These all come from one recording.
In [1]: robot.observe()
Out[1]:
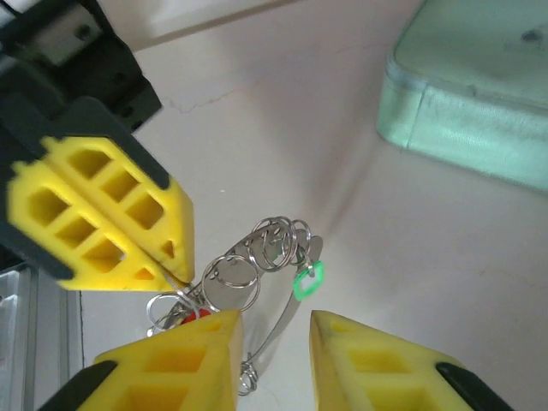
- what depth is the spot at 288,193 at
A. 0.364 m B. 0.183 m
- A
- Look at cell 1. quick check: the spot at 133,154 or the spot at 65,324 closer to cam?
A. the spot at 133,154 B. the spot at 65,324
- A
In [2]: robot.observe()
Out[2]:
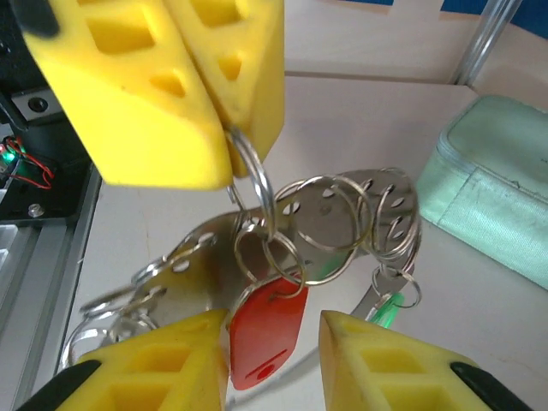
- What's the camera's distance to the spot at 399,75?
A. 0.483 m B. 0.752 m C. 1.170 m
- B
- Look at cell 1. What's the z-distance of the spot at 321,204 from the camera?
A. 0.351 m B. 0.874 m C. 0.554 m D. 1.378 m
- A
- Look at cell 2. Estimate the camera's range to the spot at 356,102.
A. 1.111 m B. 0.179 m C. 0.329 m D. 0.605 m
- D
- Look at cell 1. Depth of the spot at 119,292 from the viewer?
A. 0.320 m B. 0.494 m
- A
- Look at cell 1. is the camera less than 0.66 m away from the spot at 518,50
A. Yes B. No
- A
